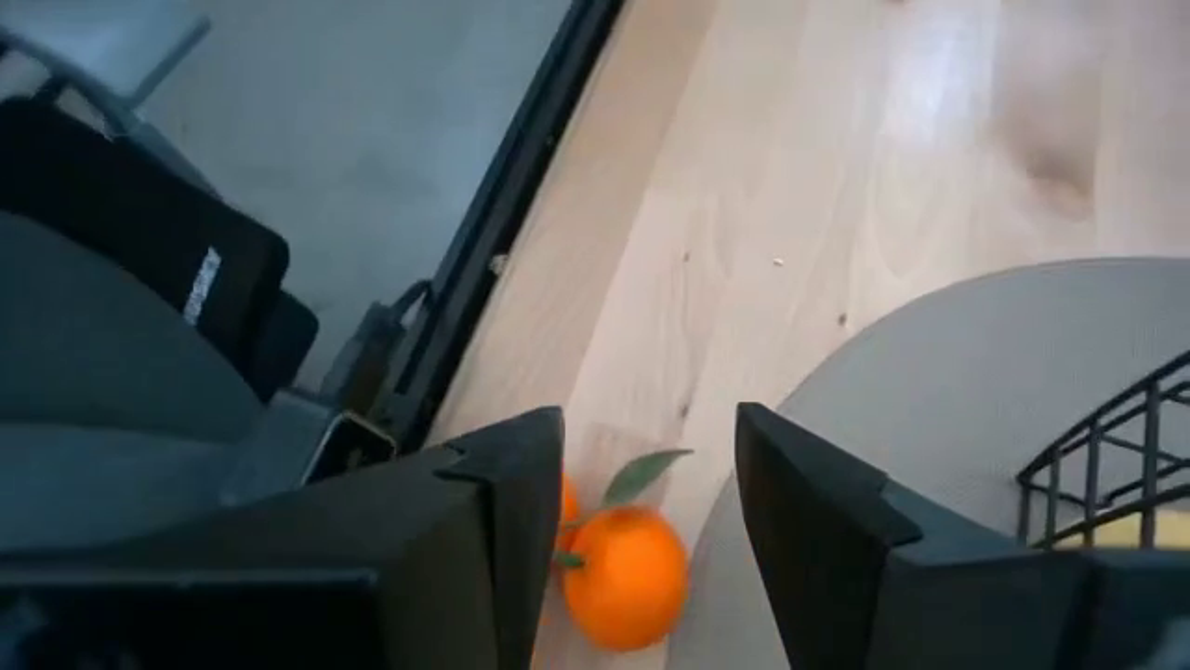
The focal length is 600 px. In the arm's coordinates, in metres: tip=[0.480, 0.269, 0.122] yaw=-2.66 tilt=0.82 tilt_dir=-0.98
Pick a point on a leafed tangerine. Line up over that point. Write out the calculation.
Leafed tangerine: at (623, 572)
Spot straight below the gripper: (660, 512)
Gap right in the picture ≈ -0.011 m
Gap up in the picture ≈ -0.018 m
Picture right, in the arm's axes = (cos(yaw), sin(yaw)) = (cos(-2.66), sin(-2.66)) = (-0.886, -0.463)
Picture up, in the arm's axes = (-sin(yaw), cos(yaw)) = (0.463, -0.886)
Move = gap right · picture right + gap up · picture up = -0.011 · (-0.886, -0.463) + (-0.018) · (0.463, -0.886) = (0.001, 0.021) m
Goal = tip + move = (0.480, 0.269) + (0.001, 0.021) = (0.481, 0.290) m
Length of the move = √(0.001² + 0.021²) = 0.021 m
Lined up to begin with (within 0.02 m)? 0.021 ≥ 0.02, so no
